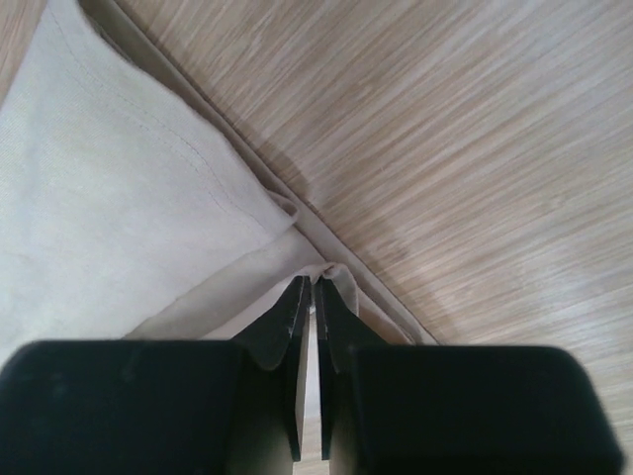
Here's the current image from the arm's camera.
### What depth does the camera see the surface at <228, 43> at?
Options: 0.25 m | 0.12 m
0.12 m

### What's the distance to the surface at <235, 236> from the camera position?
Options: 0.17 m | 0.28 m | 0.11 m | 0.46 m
0.17 m

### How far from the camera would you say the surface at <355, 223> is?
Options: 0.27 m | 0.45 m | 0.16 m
0.16 m

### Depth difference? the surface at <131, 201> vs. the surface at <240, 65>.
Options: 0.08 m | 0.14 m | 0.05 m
0.05 m

